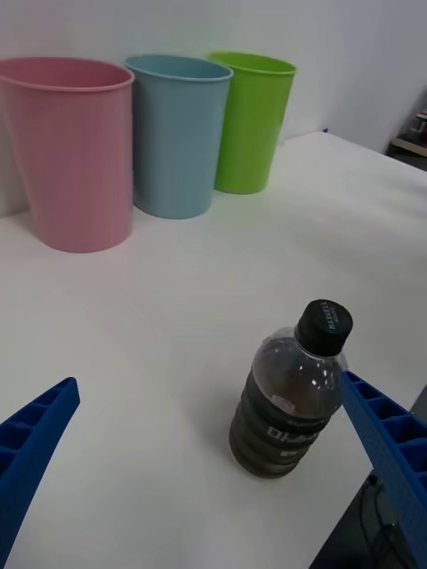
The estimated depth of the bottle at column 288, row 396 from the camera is 23.1 centimeters.
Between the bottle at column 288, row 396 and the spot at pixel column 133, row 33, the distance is 58.2 centimeters.
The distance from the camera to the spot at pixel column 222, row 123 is 56.6 centimeters.
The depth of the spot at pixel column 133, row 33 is 53.6 centimeters.
